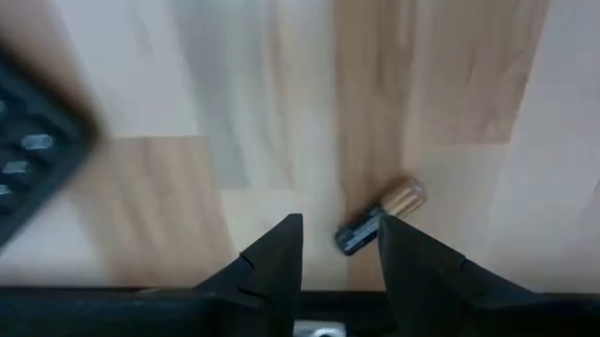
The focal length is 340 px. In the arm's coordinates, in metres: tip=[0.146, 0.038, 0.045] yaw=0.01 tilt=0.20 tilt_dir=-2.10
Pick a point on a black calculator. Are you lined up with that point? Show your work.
Black calculator: at (12, 150)
Where the gripper would land: (346, 160)
Error right in the image ≈ -0.139 m
Error up in the image ≈ 0.011 m
Image right, in the arm's axes = (cos(yaw), sin(yaw)) = (cos(0.01), sin(0.01)) = (1.000, 0.010)
Image up, in the arm's axes = (-sin(yaw), cos(yaw)) = (-0.010, 1.000)
Move = error right * image right + error up * image up = -0.139 * (1.000, 0.010) + 0.011 * (-0.010, 1.000) = (-0.139, 0.010) m
Target = tip + move = (0.146, 0.038) + (-0.139, 0.010) = (0.007, 0.048) m
Length of the move = sqrt((-0.139)^2 + 0.010^2) = 0.139 m
Lined up (within 0.02 m)? 0.139 >= 0.02, so no
